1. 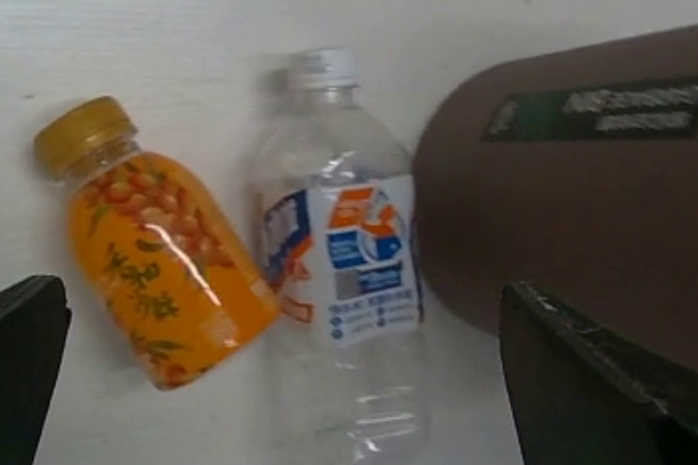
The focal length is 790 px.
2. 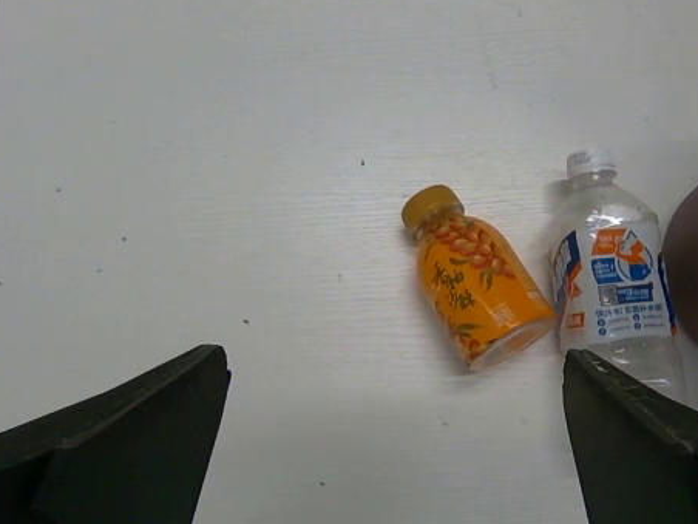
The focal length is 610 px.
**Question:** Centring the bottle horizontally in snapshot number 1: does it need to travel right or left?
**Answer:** right

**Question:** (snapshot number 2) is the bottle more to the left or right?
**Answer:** right

